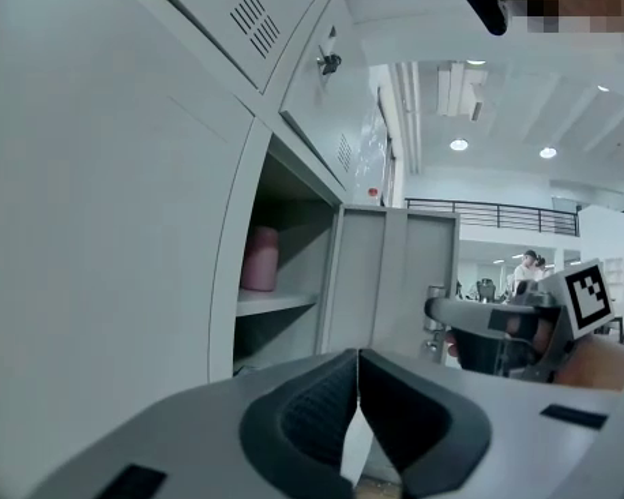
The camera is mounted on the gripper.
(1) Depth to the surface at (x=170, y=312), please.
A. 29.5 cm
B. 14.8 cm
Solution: B. 14.8 cm
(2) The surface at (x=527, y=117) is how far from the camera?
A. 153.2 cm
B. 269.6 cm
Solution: B. 269.6 cm
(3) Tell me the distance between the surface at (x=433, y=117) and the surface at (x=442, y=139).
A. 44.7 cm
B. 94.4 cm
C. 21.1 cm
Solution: B. 94.4 cm
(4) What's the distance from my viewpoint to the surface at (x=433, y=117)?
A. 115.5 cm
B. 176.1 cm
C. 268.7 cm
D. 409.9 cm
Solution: D. 409.9 cm
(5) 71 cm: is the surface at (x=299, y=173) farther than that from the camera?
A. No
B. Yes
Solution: A. No
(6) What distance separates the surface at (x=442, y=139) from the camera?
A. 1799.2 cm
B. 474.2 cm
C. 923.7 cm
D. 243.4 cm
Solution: B. 474.2 cm
